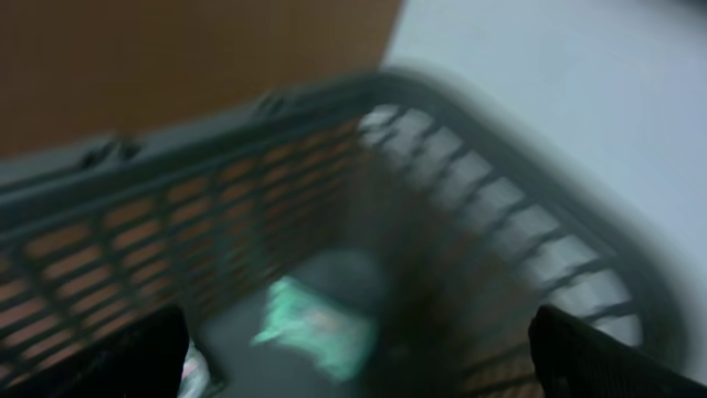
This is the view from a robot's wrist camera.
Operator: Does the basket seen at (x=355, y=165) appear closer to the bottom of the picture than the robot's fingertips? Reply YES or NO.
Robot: NO.
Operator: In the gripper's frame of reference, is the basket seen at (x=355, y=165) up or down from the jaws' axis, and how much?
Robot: In the gripper's frame, the vertical correction needed to align with the basket seen at (x=355, y=165) is 2.1 inches down.
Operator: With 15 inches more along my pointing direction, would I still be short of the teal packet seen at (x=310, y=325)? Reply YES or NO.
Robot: NO
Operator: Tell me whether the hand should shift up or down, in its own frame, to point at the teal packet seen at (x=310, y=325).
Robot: For pointing at the teal packet seen at (x=310, y=325), the required vertical shift in the gripper's frame is down.
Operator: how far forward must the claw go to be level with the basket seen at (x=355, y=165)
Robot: The approach-axis offset between the TCP and the basket seen at (x=355, y=165) is 10.4 inches.
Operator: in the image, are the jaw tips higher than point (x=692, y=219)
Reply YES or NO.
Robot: NO.
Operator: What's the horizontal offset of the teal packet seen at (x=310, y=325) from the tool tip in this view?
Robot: The arm's lateral step to align the jaws with the teal packet seen at (x=310, y=325) is 1.9 inches left.
